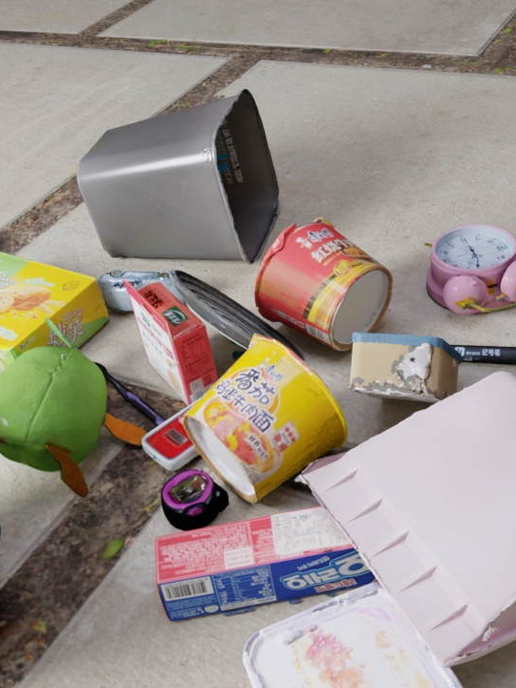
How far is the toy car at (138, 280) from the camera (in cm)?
112.7
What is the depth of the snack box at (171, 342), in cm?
98.2
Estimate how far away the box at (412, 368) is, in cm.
86.5
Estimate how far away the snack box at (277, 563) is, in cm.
76.4
